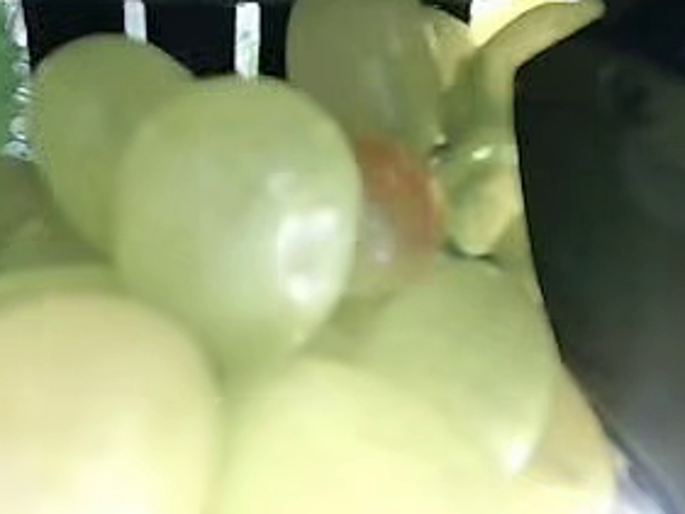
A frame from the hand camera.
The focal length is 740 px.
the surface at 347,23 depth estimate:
8 cm
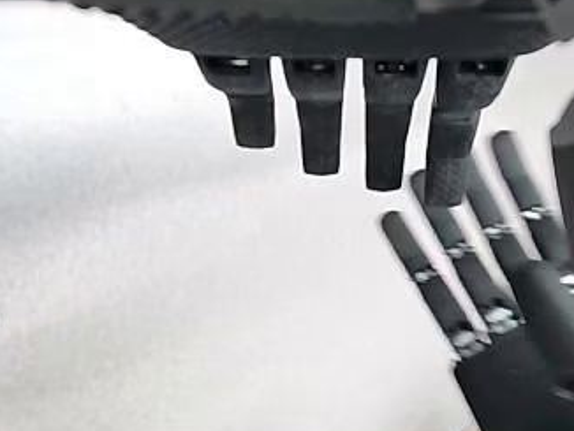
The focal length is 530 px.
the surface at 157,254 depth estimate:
71 cm
